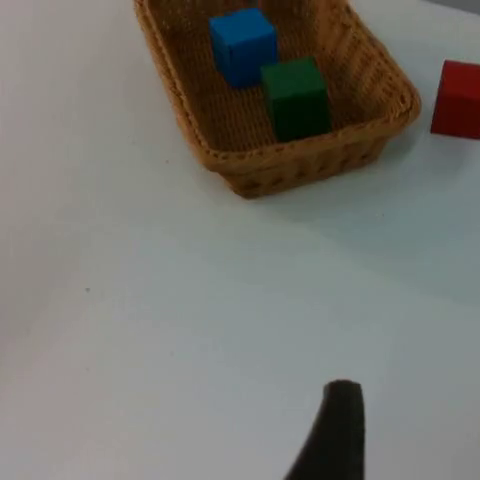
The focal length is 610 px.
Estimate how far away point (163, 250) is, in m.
0.487
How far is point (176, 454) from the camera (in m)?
0.386
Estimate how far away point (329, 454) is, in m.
0.086
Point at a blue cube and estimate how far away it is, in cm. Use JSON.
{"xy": [242, 45], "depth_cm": 56.2}
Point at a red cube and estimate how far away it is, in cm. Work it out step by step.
Pixel: (462, 97)
Edge pixels: (458, 136), (470, 63)
Span in pixels = sqrt((470 - 458)^2 + (136 - 63)^2) = 74 px
Physical span ≈ 6.6 cm
Depth = focal length * physical span / span in pixels = 610 * 6.6 / 74 = 54.4 cm
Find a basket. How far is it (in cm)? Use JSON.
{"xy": [301, 165], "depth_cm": 49.8}
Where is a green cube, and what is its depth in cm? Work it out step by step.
Pixel: (295, 95)
Edge pixels: (267, 105), (327, 92)
Span in pixels = sqrt((327 - 267)^2 + (105 - 92)^2) = 61 px
Physical span ≈ 5.2 cm
Depth = focal length * physical span / span in pixels = 610 * 5.2 / 61 = 52.0 cm
